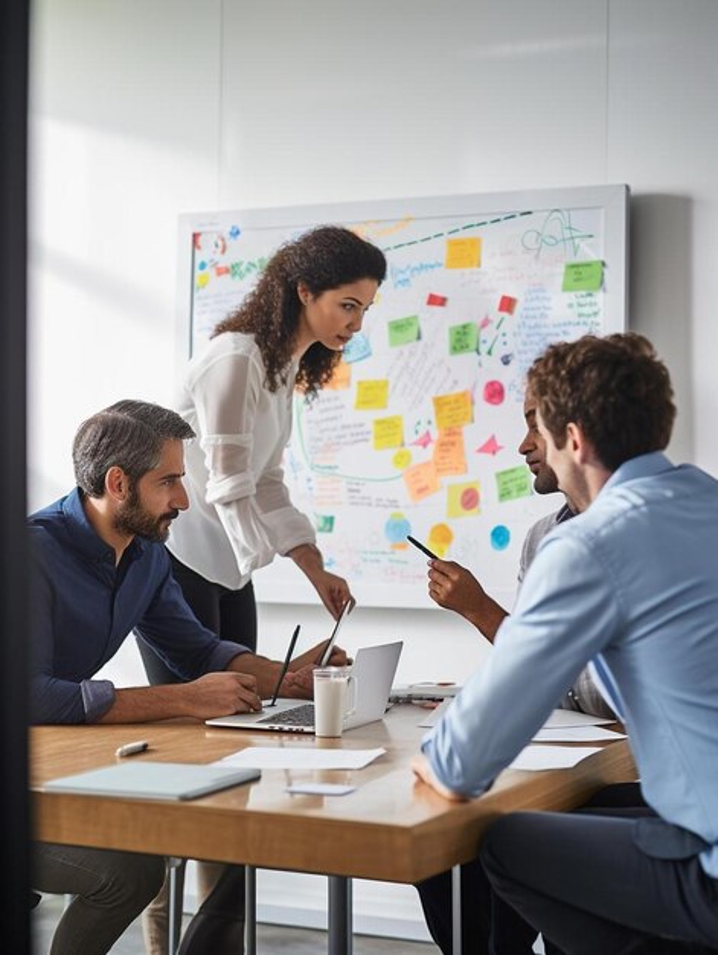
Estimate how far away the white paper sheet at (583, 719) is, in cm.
223.2
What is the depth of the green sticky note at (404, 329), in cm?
356.1
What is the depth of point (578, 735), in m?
2.039
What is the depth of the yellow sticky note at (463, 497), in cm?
346.9
